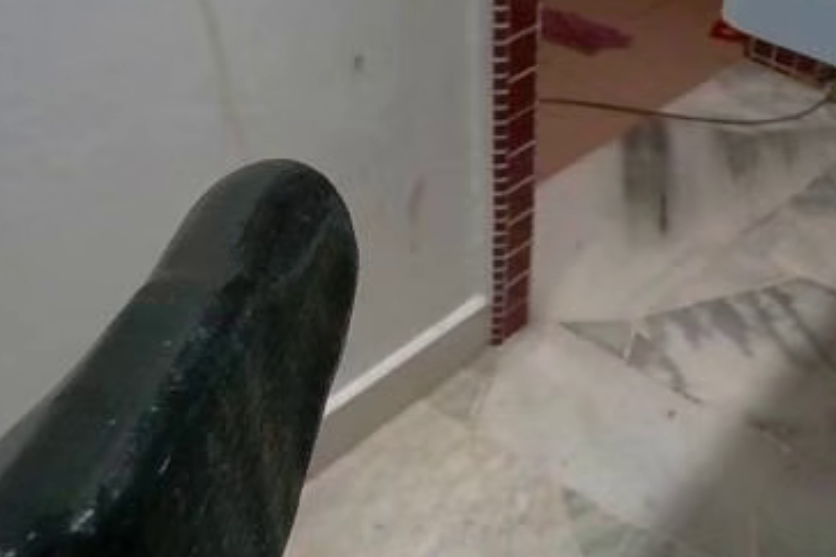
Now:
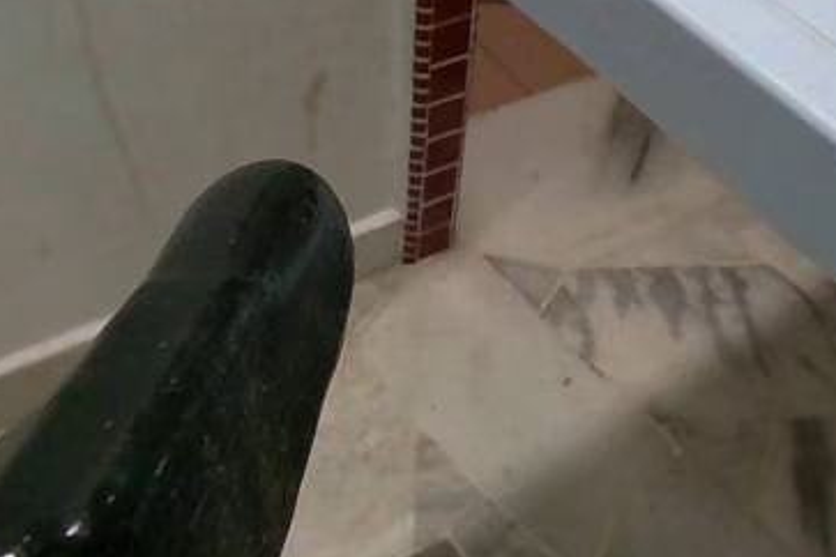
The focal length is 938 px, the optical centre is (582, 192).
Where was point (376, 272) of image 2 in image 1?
[473, 357]
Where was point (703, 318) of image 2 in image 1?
[765, 334]
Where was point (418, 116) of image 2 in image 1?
[498, 203]
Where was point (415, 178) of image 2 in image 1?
[499, 261]
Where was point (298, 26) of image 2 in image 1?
[402, 141]
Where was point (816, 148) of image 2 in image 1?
out of view
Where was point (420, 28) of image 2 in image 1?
[497, 124]
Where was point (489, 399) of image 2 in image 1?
[611, 443]
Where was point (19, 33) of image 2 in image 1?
[202, 186]
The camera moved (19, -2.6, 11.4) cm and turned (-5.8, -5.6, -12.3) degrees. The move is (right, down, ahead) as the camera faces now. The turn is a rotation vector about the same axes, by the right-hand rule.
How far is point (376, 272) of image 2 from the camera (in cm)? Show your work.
Same point in image 1: (473, 357)
Lens distortion: small
With the camera's turn undone = (473, 357) rotated by (5.8, 5.6, 12.3) degrees = (543, 244)
Shift in x = 543 - 376 = 167 px
Pixels from centre = 543 - 582 = -39 px
Depth = (focal length · move right - pixels from centre · move ahead) / shift = (938 · 19 - (-39) · 11.4) / 167 = (17822 - (-444.6)) / 167 = 18266.6 / 167 = 109.4 cm
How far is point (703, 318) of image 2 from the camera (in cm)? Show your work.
Same point in image 1: (765, 334)
Lens distortion: small
With the camera's turn undone = (765, 334) rotated by (5.8, 5.6, 12.3) degrees = (834, 287)
Shift in x = 834 - 703 = 131 px
Pixels from centre = 834 - 582 = 252 px
Depth = (focal length · move right - pixels from centre · move ahead) / shift = (938 · 19 - 252 · 11.4) / 131 = (17822 - 2872.8) / 131 = 14949.2 / 131 = 114.1 cm
